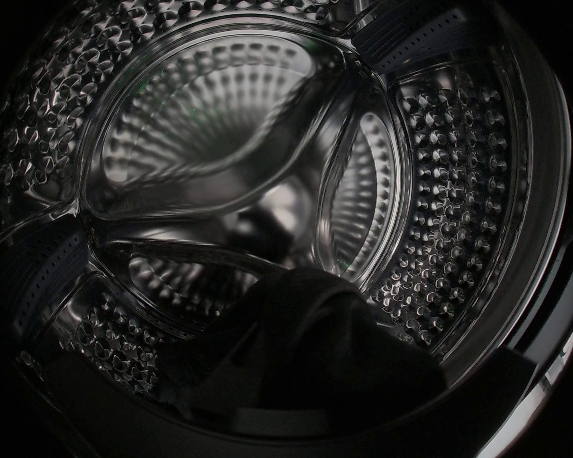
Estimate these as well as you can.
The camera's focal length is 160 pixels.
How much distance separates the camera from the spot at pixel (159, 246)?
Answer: About 142mm
